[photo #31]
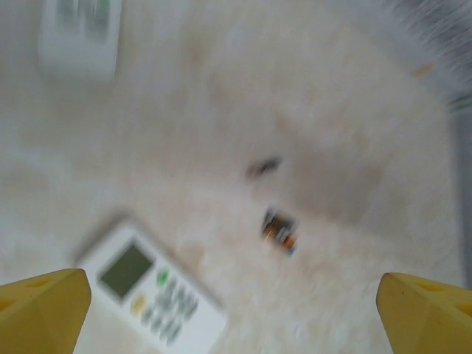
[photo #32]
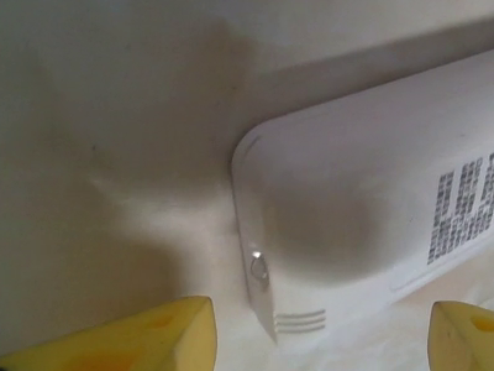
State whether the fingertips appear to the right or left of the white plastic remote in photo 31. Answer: Right.
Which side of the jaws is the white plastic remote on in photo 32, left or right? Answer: Right.
